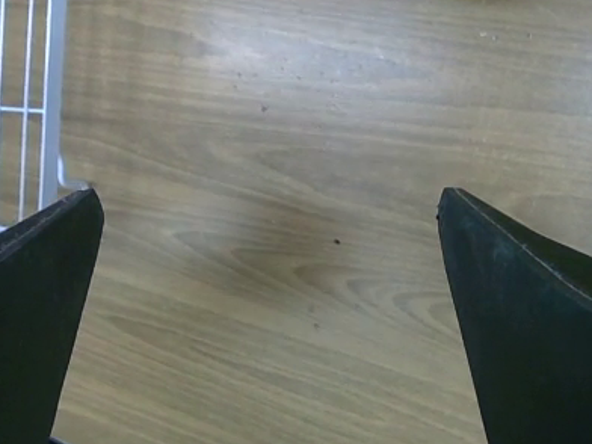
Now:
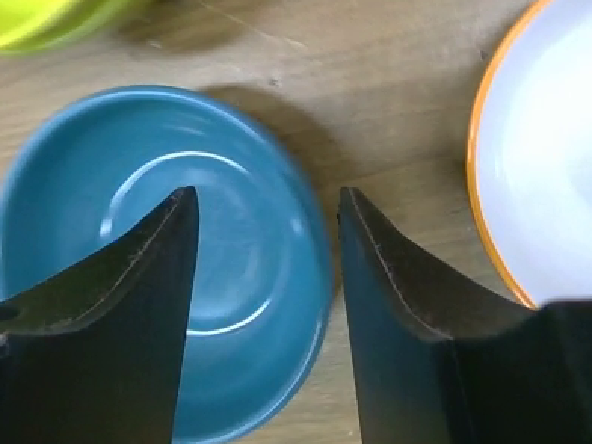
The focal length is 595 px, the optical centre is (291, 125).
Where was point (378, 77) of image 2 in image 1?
out of view
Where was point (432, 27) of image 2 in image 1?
out of view
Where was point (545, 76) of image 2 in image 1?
out of view
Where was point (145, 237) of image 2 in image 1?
on the gripper
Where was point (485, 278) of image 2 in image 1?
out of view
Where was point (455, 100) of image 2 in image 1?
out of view
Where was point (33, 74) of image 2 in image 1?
out of view
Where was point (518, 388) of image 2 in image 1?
on the gripper
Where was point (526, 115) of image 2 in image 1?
out of view
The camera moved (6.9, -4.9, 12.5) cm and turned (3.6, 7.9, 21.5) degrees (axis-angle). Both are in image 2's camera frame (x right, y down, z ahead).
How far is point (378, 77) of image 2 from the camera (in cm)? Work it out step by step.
Match in image 1: out of view, so can't triangulate
Estimated depth ≈ 21.0 cm
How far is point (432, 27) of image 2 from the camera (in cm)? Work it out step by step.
Match in image 1: out of view, so can't triangulate
Estimated depth ≈ 20.5 cm
